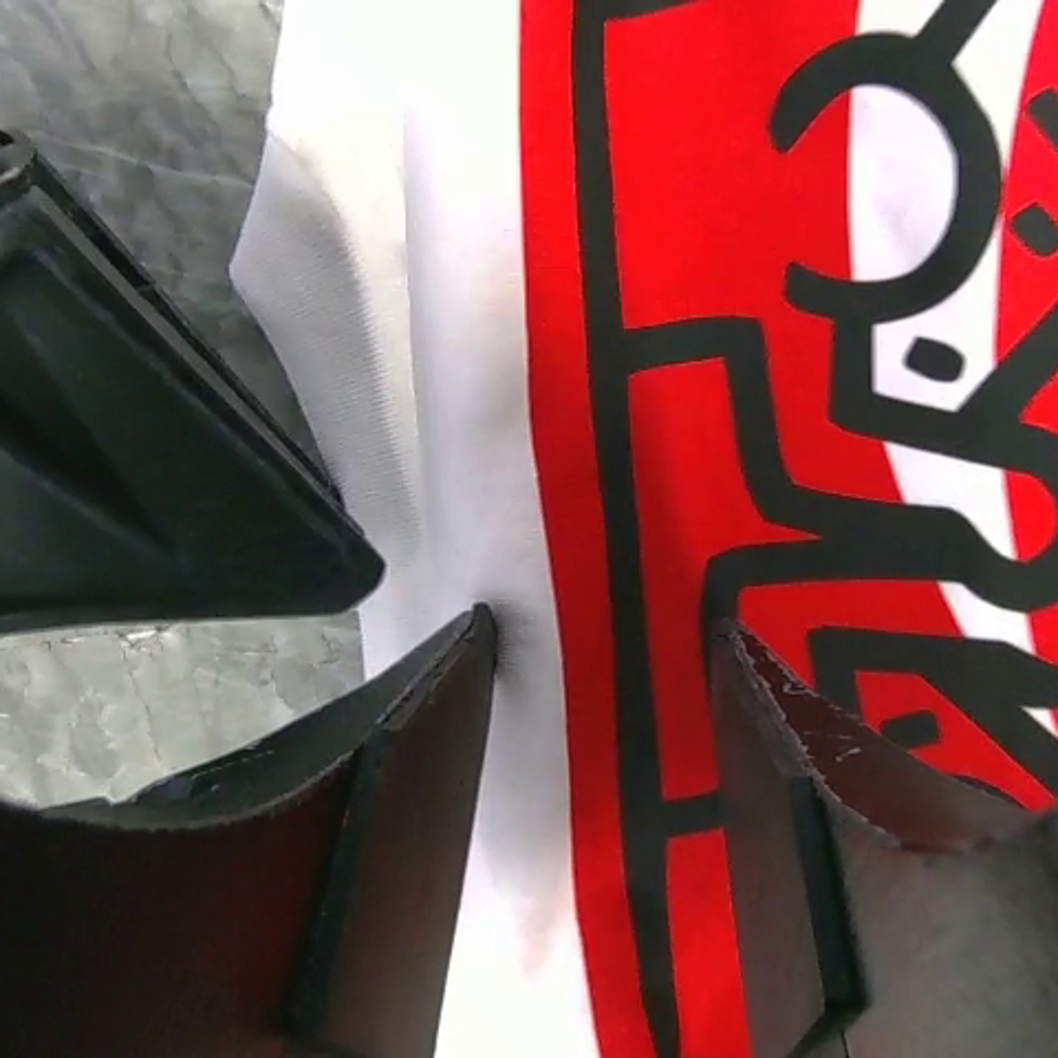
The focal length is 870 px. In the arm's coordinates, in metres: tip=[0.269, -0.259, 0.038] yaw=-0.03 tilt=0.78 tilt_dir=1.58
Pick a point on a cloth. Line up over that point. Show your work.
Cloth: pixel (887, 331)
Spot straight below the gripper: (603, 632)
Offset right in the picture ≈ 0.046 m
Offset up in the picture ≈ 0.052 m
Picture right, in the arm's axes = (cos(yaw), sin(yaw)) = (cos(-0.03), sin(-0.03)) = (1.000, -0.030)
Picture up, in the arm's axes = (-sin(yaw), cos(yaw)) = (0.030, 1.000)
Move = offset right * picture right + offset up * picture up = 0.046 * (1.000, -0.030) + 0.052 * (0.030, 1.000) = (0.048, 0.051) m
Goal = tip + move = (0.269, -0.259) + (0.048, 0.051) = (0.317, -0.208) m
Distance to move = sqrt(0.048^2 + 0.051^2) = 0.070 m
Lined up before the move (within 0.02 m)? 0.070 >= 0.02, so no
